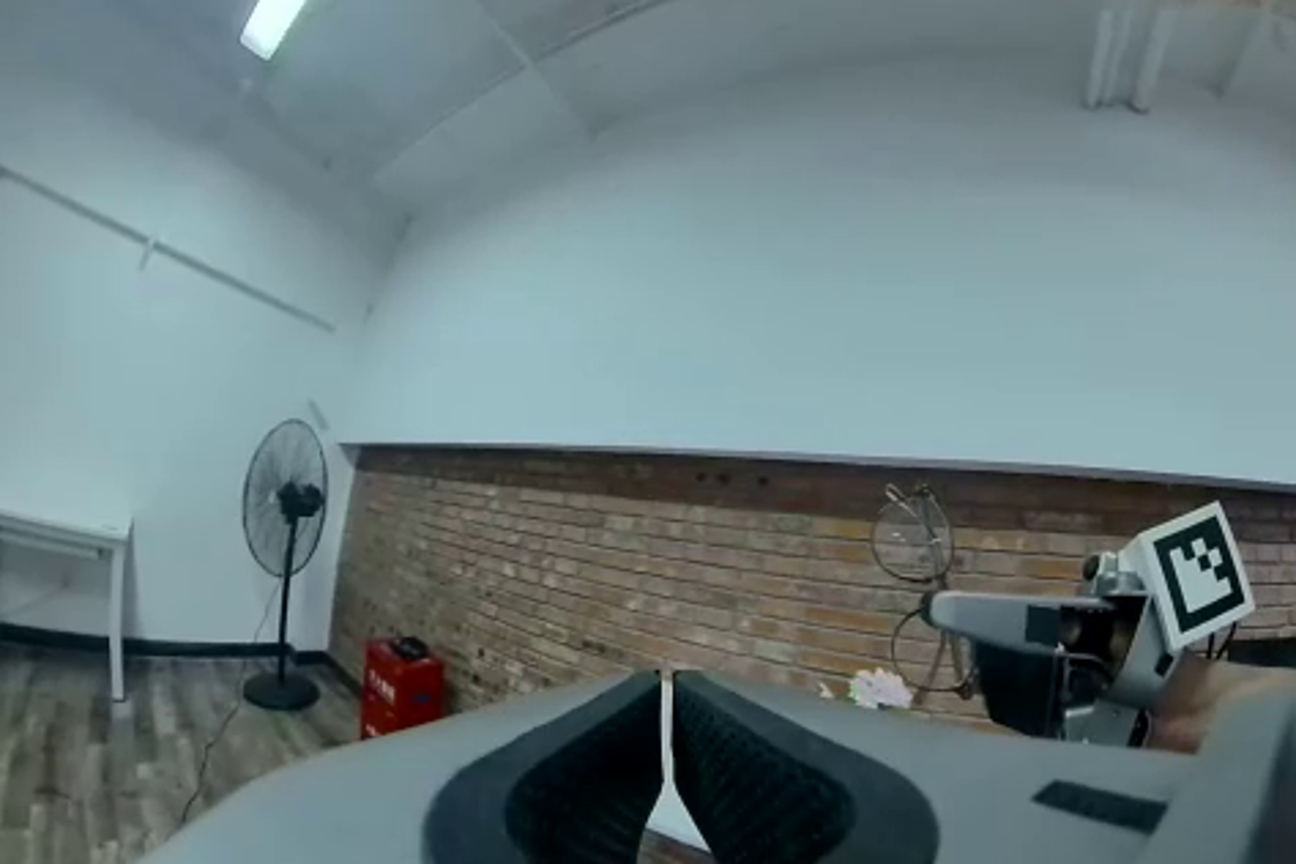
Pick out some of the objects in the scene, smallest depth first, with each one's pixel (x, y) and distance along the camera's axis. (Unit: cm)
- white flower-shaped object: [868, 687]; 77.3 cm
- round wire object: [933, 663]; 84.0 cm
- round wire object: [911, 537]; 93.9 cm
- red box: [403, 690]; 129.2 cm
- black standing fan: [285, 482]; 162.0 cm

